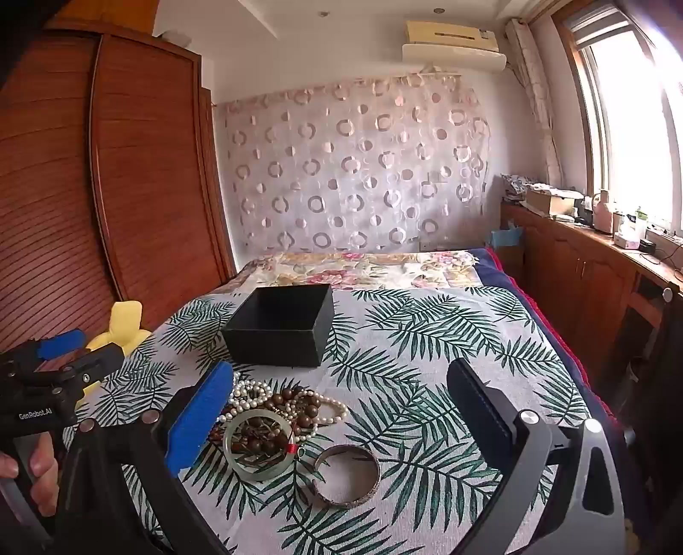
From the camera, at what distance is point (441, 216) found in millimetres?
2011

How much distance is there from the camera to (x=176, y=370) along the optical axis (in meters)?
0.325

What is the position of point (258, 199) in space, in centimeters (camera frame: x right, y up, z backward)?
(-73.7, 80.2, -218.3)

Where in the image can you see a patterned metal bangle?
[348,491]

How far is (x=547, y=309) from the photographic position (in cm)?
128.3

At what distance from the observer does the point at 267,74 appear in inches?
66.12

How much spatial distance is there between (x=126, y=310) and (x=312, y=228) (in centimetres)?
182.2

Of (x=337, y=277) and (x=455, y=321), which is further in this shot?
(x=337, y=277)

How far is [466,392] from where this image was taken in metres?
0.085

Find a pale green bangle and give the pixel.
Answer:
(256, 474)

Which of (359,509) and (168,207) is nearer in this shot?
(359,509)

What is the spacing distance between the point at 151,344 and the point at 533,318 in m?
0.693

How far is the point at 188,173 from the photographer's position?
1.098m

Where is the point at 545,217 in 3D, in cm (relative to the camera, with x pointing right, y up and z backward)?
(130.3, 45.4, -124.6)

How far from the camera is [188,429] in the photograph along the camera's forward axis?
66 mm

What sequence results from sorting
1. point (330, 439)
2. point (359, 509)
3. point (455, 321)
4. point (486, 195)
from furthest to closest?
1. point (486, 195)
2. point (455, 321)
3. point (330, 439)
4. point (359, 509)

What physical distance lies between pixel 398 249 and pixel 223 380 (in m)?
2.217

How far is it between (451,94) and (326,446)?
2374mm

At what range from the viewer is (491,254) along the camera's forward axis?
4.417 feet

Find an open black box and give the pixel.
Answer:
(280, 325)
